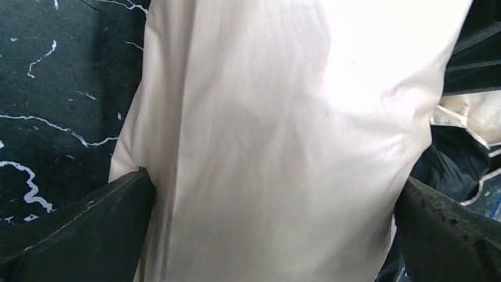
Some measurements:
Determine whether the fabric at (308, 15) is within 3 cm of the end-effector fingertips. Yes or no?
No.
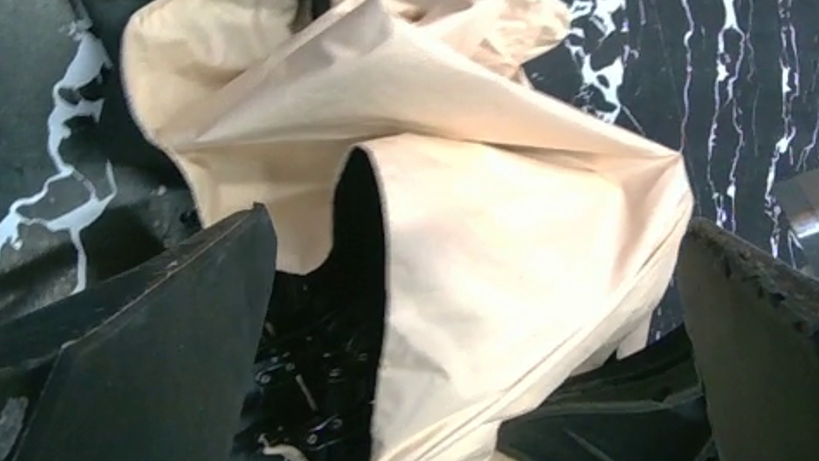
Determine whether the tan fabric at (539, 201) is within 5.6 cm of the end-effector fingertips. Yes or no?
No.
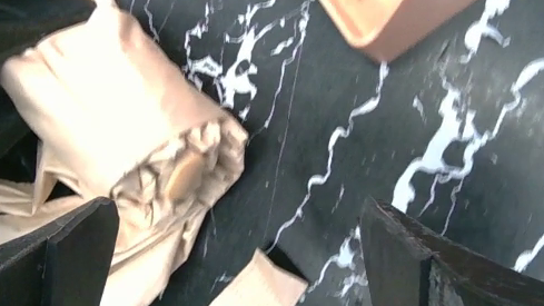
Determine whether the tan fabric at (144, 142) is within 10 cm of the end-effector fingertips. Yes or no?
Yes.
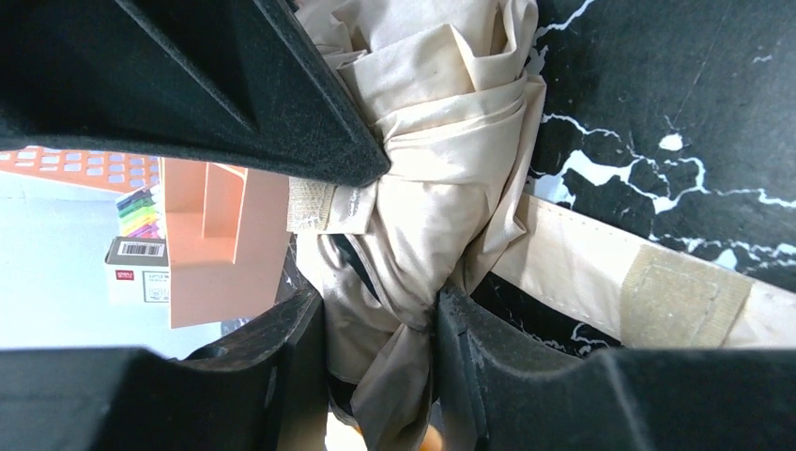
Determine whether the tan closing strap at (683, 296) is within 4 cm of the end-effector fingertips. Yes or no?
No.
